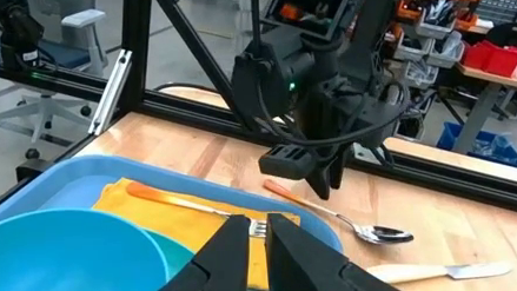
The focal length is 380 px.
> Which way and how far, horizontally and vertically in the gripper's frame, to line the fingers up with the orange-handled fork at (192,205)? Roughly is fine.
4 cm left, 15 cm down
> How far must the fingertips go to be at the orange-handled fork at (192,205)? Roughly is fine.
35 cm
